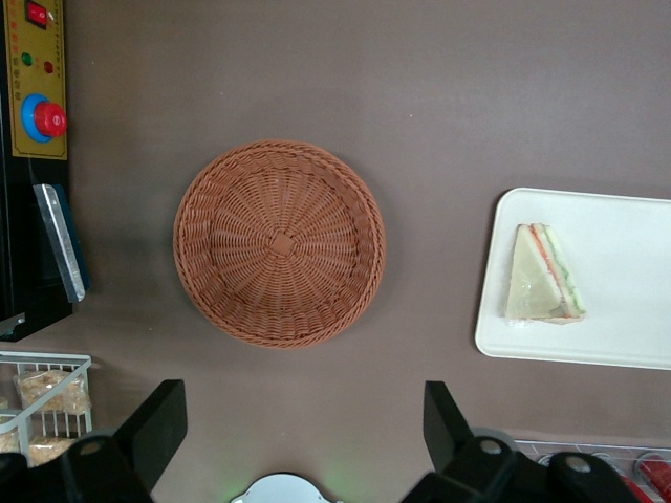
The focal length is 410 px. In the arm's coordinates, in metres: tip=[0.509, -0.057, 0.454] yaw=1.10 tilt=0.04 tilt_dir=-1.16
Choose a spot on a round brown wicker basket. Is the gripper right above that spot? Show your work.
Round brown wicker basket: pixel (280, 230)
Spot straight below the gripper: (335, 233)
Offset right in the picture: about -0.081 m
Offset up in the picture: about 0.006 m
Picture right, in the arm's axes = (cos(yaw), sin(yaw)) = (cos(1.10), sin(1.10)) = (0.454, 0.891)
Picture up, in the arm's axes = (-sin(yaw), cos(yaw)) = (-0.891, 0.454)
Move = offset right * picture right + offset up * picture up = -0.081 * (0.454, 0.891) + 0.006 * (-0.891, 0.454) = (-0.042, -0.069) m
Target = tip + move = (0.509, -0.057) + (-0.042, -0.069) = (0.467, -0.126) m
Distance to move = sqrt((-0.042)^2 + (-0.069)^2) = 0.081 m
Lined up (within 0.02 m)? 0.081 >= 0.02, so no
